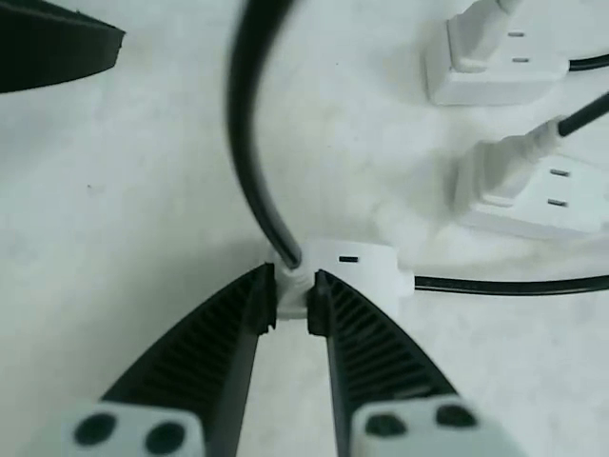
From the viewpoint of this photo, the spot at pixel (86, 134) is 191 millimeters away.
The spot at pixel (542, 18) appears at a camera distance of 208 millimeters.
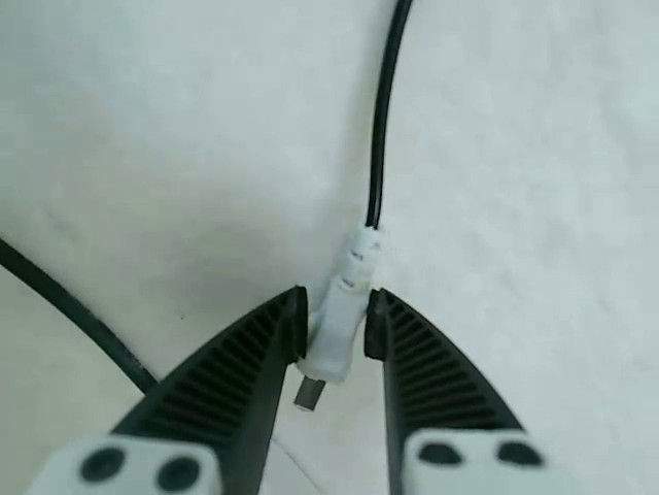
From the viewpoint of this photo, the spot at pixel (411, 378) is 98 millimeters away.
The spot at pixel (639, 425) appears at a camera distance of 150 millimeters.
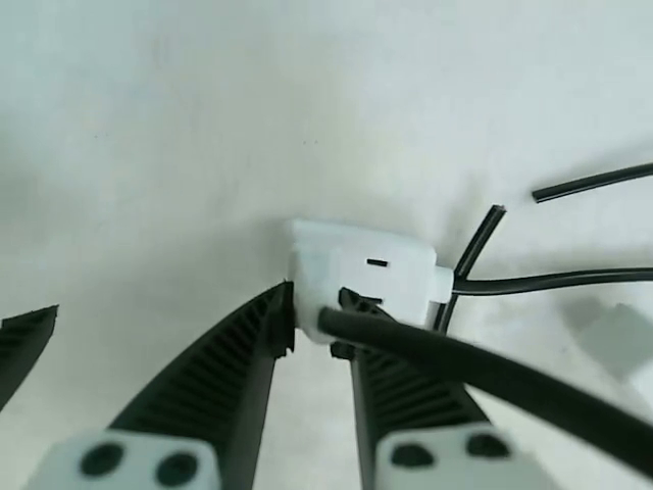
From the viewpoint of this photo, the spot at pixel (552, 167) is 154 millimeters away.
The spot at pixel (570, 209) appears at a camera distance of 155 millimeters.
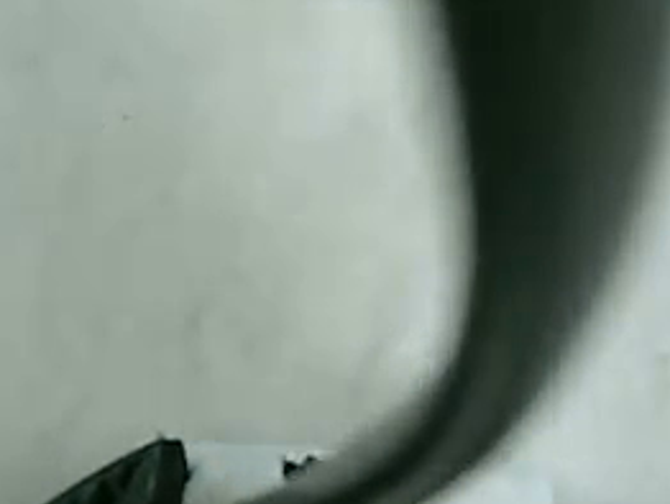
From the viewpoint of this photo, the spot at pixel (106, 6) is 195 millimeters away.
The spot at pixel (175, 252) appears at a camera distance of 190 millimeters.
